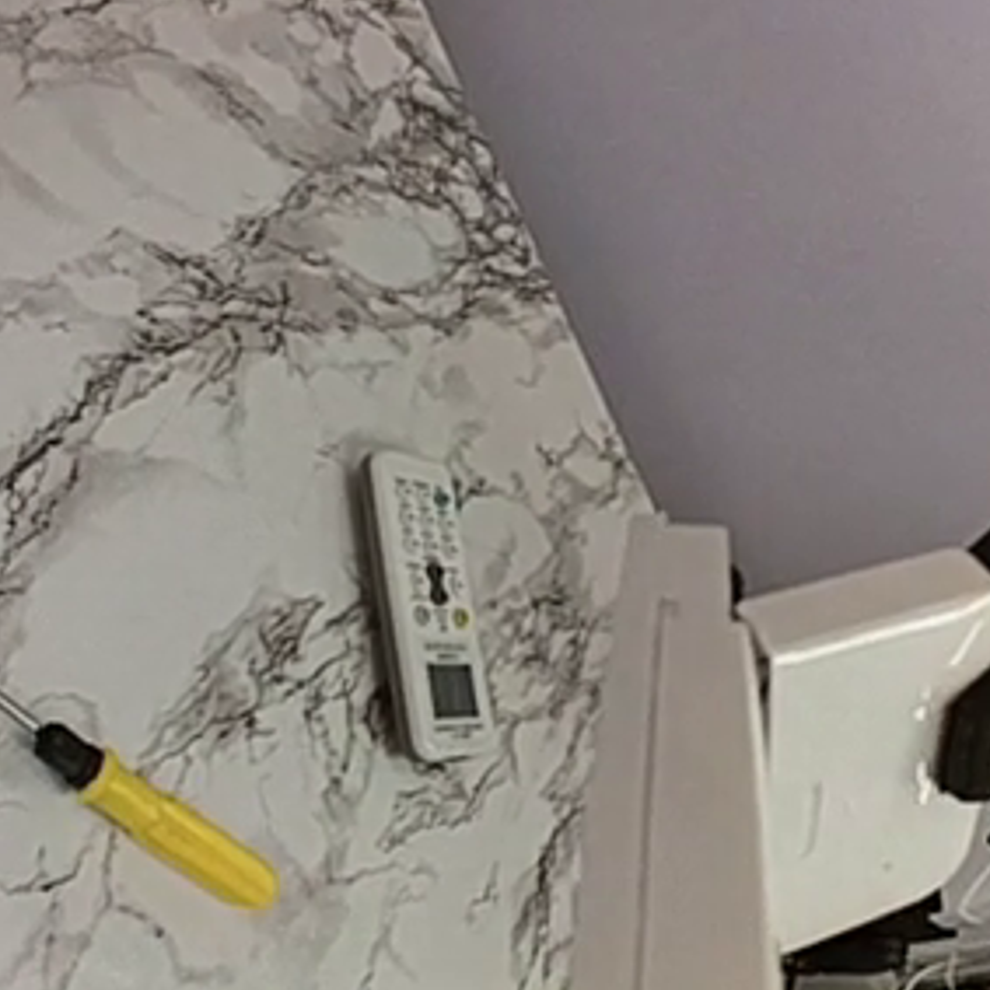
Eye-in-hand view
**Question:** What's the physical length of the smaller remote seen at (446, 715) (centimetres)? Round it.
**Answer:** about 13 centimetres

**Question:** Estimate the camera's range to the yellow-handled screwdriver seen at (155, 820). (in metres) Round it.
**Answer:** about 0.34 metres

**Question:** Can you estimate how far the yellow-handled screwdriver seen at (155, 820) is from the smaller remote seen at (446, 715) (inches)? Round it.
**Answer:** about 6 inches

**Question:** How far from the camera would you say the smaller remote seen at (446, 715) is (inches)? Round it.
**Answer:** about 18 inches

